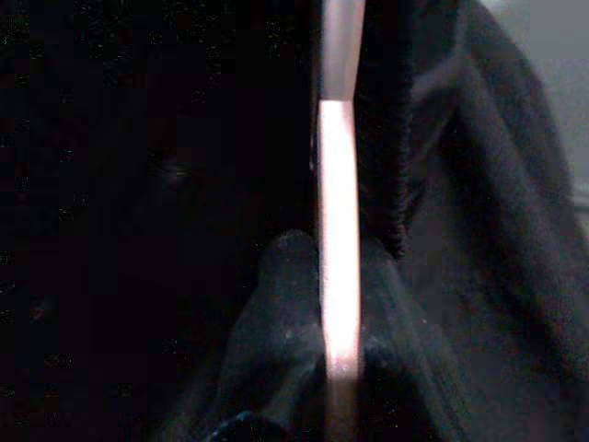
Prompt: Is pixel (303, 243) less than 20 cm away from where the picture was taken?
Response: yes

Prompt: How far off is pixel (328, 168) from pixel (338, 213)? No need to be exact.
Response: About 1 cm.

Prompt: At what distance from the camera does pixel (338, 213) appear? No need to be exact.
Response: The camera is 7 cm from pixel (338, 213).

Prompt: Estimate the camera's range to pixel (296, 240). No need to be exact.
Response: That's 8 cm.

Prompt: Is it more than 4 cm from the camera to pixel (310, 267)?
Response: yes

